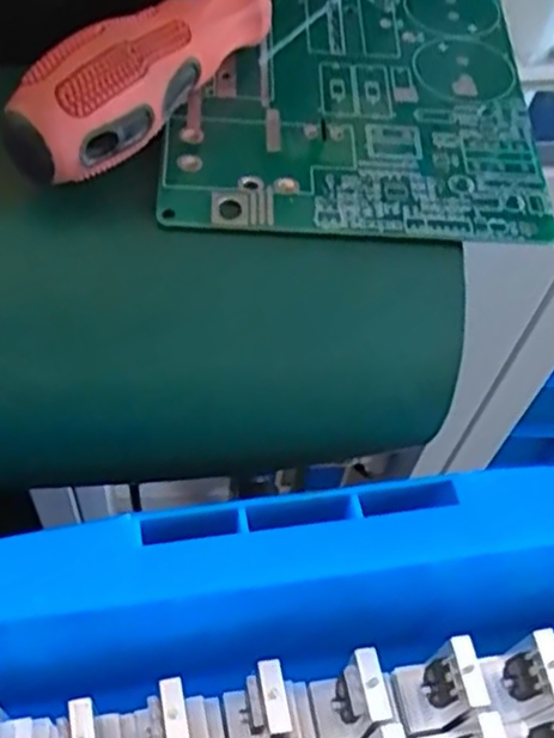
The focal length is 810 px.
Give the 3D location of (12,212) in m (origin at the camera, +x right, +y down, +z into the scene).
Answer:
(-0.082, -0.048, 0.254)

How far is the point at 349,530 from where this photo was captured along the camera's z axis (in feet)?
0.869

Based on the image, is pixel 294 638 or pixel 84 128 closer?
pixel 84 128

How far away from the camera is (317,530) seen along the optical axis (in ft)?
0.866

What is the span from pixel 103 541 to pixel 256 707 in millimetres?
78

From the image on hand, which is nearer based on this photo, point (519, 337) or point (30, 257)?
point (30, 257)

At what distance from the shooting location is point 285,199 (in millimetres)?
260

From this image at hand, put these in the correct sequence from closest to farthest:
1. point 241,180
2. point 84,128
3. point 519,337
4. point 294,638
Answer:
1. point 84,128
2. point 241,180
3. point 294,638
4. point 519,337

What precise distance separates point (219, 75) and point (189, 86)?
24 millimetres

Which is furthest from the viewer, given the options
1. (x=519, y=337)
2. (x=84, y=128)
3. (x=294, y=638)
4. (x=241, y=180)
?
(x=519, y=337)

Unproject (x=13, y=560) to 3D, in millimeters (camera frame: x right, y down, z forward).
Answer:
(-85, 61, 250)

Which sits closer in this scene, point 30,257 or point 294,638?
point 30,257

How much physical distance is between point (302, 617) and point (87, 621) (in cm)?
8.2

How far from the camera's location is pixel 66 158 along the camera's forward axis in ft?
0.771

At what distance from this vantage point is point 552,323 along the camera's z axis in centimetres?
59.1

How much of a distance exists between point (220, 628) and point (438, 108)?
195 mm

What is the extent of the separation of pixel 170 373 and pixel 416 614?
13.7 cm

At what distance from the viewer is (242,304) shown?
26.1cm

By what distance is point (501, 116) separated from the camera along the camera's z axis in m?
0.294

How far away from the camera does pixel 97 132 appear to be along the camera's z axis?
23.7 centimetres

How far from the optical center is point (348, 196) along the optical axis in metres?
0.262

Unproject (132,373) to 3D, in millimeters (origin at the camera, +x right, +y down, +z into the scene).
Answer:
(-48, 2, 269)

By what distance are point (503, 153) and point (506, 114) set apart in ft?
0.070
